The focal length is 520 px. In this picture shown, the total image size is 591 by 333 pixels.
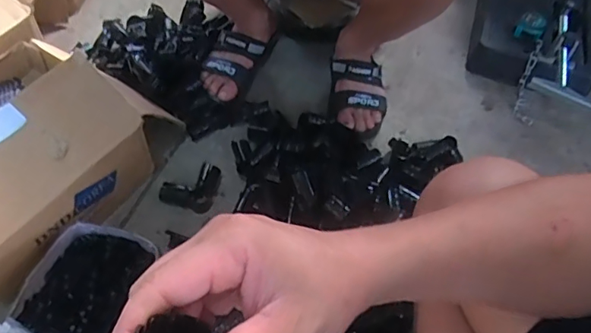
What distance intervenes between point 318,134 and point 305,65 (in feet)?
0.80

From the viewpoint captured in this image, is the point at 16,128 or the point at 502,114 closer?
the point at 16,128

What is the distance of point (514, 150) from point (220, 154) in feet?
1.85

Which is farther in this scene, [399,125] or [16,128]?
[399,125]

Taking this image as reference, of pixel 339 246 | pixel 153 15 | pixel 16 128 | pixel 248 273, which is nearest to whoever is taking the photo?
pixel 248 273

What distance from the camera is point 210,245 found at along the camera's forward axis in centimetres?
25.7

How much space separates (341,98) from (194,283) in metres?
0.75

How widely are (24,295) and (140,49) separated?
49.8 centimetres

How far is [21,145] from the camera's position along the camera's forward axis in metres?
0.72

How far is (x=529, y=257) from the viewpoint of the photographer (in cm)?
33.6

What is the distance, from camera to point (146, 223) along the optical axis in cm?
84.9

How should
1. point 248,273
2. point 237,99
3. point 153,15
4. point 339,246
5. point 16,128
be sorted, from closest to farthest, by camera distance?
point 248,273 → point 339,246 → point 16,128 → point 237,99 → point 153,15

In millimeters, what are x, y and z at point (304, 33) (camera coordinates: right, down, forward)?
(19, -288, 1138)

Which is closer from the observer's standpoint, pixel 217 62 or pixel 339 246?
pixel 339 246

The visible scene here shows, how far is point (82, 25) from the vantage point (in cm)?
116.5

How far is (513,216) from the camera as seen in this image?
347 millimetres

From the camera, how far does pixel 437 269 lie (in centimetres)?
32.2

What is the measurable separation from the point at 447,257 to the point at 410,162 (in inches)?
23.75

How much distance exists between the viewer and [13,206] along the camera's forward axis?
0.70m

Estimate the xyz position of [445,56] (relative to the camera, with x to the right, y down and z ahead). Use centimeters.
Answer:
(32.5, -23.8, 113.5)

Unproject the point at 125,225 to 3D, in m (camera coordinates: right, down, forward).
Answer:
(-0.273, 0.095, 0.843)

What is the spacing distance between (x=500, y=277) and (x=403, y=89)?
2.529ft

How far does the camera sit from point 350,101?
37.88 inches
